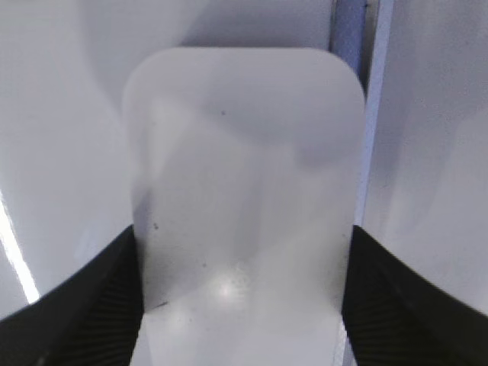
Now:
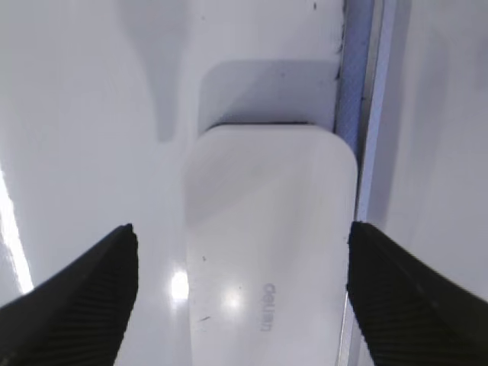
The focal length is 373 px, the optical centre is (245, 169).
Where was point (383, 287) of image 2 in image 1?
on the gripper
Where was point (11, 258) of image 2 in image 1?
out of view
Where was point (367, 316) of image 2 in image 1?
on the gripper
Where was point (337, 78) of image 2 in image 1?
out of view
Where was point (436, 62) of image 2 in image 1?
out of view
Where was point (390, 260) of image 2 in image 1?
on the gripper
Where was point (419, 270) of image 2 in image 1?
on the gripper
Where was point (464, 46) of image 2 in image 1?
out of view
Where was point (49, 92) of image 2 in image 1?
out of view
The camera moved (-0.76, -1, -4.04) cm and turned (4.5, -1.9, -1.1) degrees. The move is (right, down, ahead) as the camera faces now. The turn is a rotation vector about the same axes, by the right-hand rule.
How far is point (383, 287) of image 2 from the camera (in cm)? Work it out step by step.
In image 1: it moves with the camera, so can't triangulate
Depth by eye ≈ 9.3 cm
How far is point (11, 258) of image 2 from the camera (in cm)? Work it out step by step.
In image 1: out of view, so can't triangulate
Depth by eye ≈ 18.1 cm
